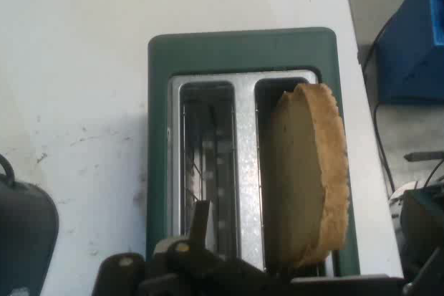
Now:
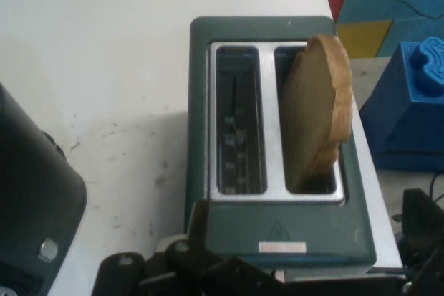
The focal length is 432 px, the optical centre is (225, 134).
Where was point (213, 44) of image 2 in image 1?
[175, 78]
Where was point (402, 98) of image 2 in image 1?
[425, 37]
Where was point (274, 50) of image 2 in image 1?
[255, 84]
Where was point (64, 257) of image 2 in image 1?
[39, 291]
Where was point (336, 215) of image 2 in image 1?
out of view
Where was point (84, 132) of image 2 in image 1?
[50, 140]
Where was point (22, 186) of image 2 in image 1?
out of view
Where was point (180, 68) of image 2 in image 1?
hidden
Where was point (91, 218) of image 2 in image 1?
[64, 244]
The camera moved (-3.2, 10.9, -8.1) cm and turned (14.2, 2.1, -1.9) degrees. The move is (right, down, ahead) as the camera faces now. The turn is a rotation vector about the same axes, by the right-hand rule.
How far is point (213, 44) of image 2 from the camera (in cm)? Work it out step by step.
Match in image 1: (175, 78)
Lens distortion: small
With the camera's turn undone = (175, 78) rotated by (-14.2, -2.1, 1.9) degrees = (159, 184)
Disparity in y = 184 - 44 = 140 px
Pixels from centre = 184 - 134 = 50 px
Depth = (focal length · move down - pixels from centre · move ahead) / disparity = (432 · 10.9 - 50 · (-8.1)) / 140 = (4708.8 - (-405)) / 140 = 5113.8 / 140 = 36.5 cm
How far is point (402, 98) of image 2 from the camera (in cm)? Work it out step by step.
Match in image 1: (425, 37)
Lens distortion: small
With the camera's turn undone = (425, 37) rotated by (-14.2, -2.1, 1.9) degrees = (403, 152)
Disparity in y = 152 - 98 = 54 px
Pixels from centre = 152 - 134 = 18 px
Depth = (focal length · move down - pixels from centre · move ahead) / disparity = (432 · 10.9 - 18 · (-8.1)) / 54 = (4708.8 - (-145.8)) / 54 = 4854.6 / 54 = 89.9 cm
